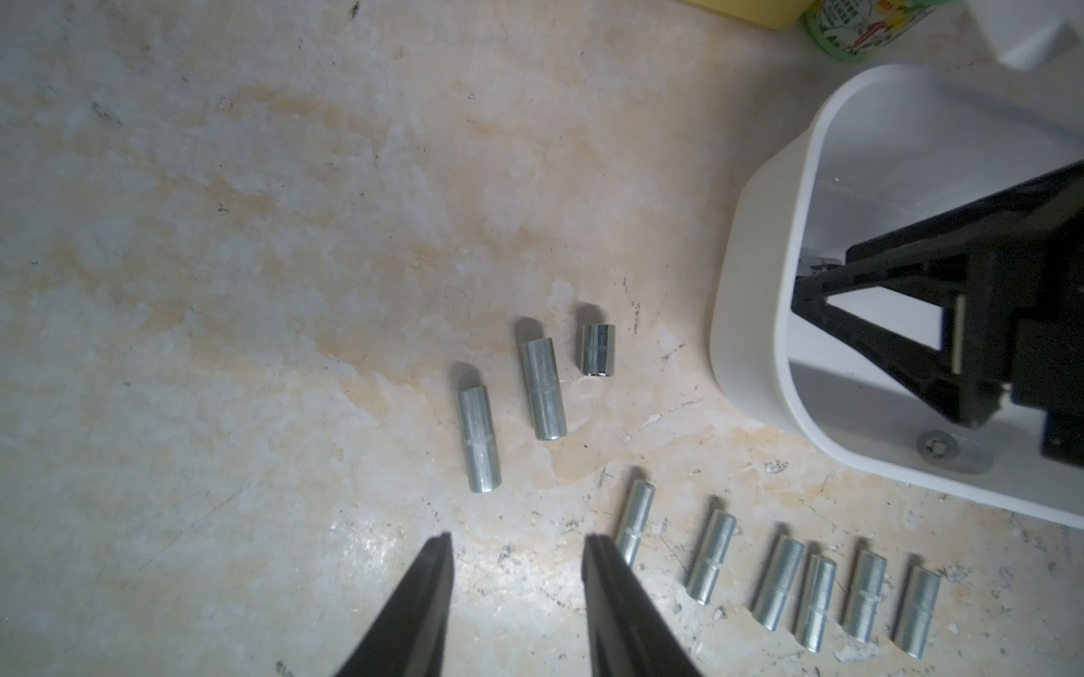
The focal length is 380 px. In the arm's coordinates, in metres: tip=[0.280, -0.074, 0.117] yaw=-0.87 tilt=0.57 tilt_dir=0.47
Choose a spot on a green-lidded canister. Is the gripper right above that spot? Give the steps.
Green-lidded canister: at (852, 26)
Going straight down, the gripper lands at: (501, 464)
Gap right in the image ≈ 0.197 m
Gap up in the image ≈ 0.225 m
Image right, in the arm's axes = (cos(yaw), sin(yaw)) = (cos(-0.87), sin(-0.87)) = (0.645, -0.764)
Image up, in the arm's axes = (-sin(yaw), cos(yaw)) = (0.764, 0.645)
Move = gap right * image right + gap up * image up = 0.197 * (0.645, -0.764) + 0.225 * (0.764, 0.645) = (0.299, -0.005) m
Goal = tip + move = (0.280, -0.074) + (0.299, -0.005) = (0.579, -0.079) m
Length of the move = sqrt(0.299^2 + (-0.005)^2) = 0.299 m
Lined up (within 0.02 m)? 0.299 >= 0.02, so no
